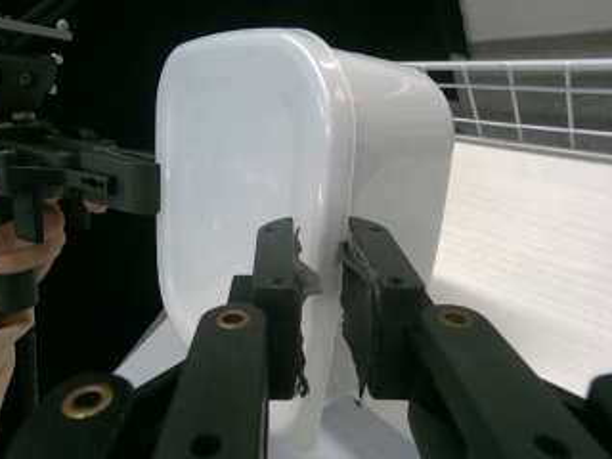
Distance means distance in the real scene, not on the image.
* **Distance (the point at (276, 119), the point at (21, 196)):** 143 mm
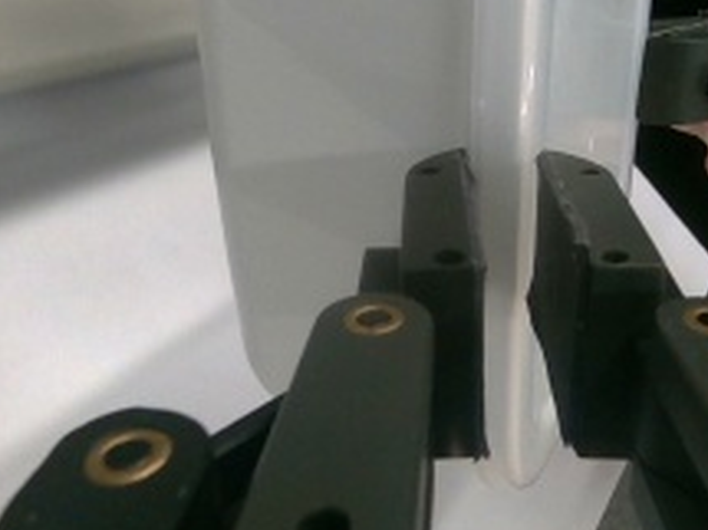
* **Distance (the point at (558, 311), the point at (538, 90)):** 40 mm
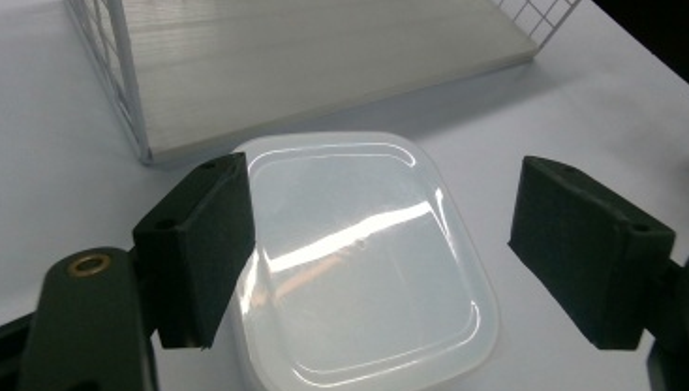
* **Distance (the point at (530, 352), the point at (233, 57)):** 274 mm
